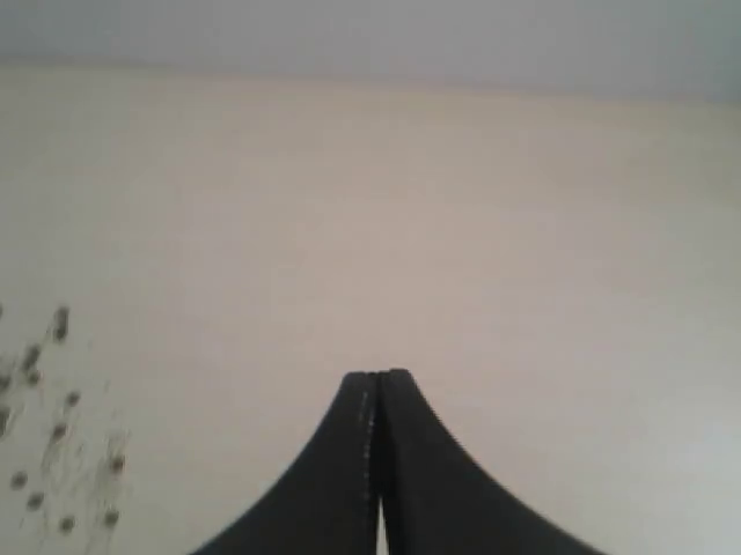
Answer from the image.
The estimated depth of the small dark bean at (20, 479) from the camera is 392 millimeters.
